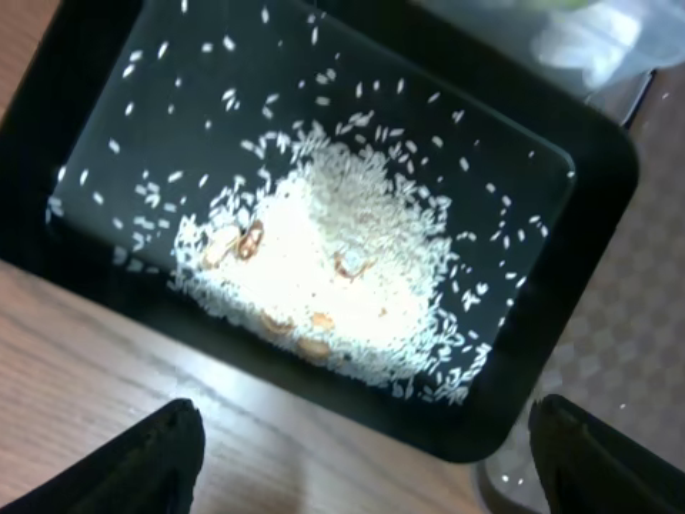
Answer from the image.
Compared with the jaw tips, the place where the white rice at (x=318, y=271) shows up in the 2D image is higher.
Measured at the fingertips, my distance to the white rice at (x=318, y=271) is 6.2 inches.
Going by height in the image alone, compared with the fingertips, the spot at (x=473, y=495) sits lower.
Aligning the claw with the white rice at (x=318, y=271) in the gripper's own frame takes 0.9 inches to the left and 1.7 inches down.
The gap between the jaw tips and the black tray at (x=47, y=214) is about 8.6 inches.
